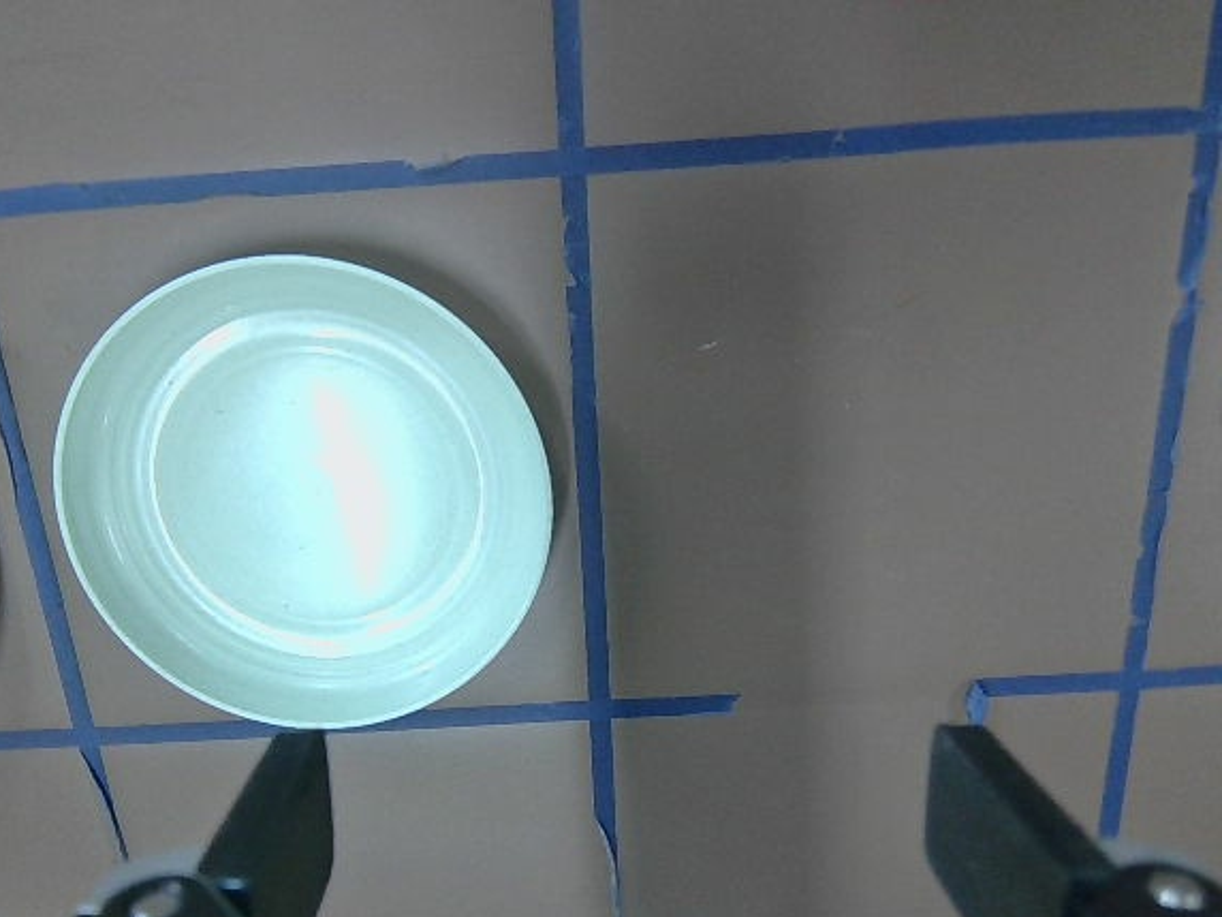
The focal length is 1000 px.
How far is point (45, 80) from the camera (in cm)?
36.9
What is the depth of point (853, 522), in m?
0.423
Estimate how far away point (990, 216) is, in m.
0.382
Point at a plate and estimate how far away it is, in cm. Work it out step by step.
Pixel: (304, 492)
Opposite edges: (56, 491), (550, 491)
Size in the image = 550 - 56 = 494 px
True size ≈ 19.6 cm
Distance = focal length × true size / size in the image = 1000 × 19.6 / 494 = 39.7 cm
